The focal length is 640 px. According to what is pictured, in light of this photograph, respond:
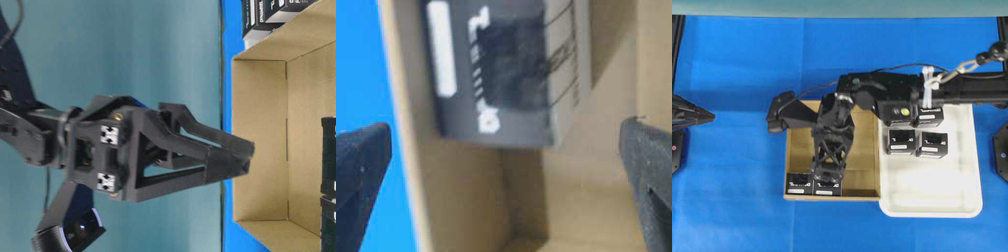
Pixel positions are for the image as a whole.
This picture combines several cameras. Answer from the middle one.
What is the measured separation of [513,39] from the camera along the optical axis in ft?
0.716

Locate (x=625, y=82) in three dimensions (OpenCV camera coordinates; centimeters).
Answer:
(5.1, -1.8, 26.6)

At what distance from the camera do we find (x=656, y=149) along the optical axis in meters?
0.132

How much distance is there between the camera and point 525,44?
21.7cm

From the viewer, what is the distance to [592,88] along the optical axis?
27.2 centimetres

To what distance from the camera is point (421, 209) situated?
0.241 metres

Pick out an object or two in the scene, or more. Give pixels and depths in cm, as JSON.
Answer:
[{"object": "box", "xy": [507, 65], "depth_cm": 22.3}]

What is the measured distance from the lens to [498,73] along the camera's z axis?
225mm

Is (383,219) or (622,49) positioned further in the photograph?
(383,219)

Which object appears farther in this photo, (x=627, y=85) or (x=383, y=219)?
(x=383, y=219)

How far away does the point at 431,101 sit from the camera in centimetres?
24.0

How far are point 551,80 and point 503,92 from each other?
0.72 inches

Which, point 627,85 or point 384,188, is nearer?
point 627,85

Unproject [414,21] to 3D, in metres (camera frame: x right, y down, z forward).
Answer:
(-0.032, -0.037, 0.226)

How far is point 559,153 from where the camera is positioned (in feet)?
0.954

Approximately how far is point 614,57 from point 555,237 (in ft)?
0.319

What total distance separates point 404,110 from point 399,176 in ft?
0.364
